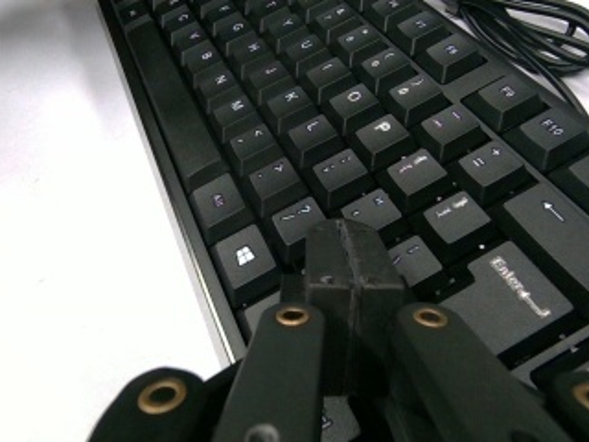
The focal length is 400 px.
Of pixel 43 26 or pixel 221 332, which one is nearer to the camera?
pixel 221 332

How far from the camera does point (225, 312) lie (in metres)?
0.116

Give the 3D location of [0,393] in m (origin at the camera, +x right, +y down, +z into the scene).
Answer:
(-0.098, 0.057, 0.133)

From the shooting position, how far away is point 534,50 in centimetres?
15.7

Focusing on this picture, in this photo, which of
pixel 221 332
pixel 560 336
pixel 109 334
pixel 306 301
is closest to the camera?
pixel 306 301

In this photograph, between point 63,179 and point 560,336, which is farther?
point 63,179

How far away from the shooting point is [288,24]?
17.3 centimetres

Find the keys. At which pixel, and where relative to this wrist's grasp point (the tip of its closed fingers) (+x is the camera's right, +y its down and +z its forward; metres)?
(387, 129), offset (0.021, -0.037, 0.020)

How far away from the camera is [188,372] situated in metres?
0.060

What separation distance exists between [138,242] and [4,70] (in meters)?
0.170

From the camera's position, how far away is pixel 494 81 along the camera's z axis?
0.442 ft

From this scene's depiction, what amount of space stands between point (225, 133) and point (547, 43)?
12.6cm

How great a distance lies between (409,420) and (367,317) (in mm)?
18

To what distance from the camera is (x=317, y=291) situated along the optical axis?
71 mm

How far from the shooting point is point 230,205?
0.131 meters

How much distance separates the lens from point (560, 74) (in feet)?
0.509

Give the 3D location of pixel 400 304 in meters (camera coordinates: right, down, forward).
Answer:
(0.019, 0.015, 0.071)

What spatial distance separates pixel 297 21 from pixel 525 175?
0.378 feet
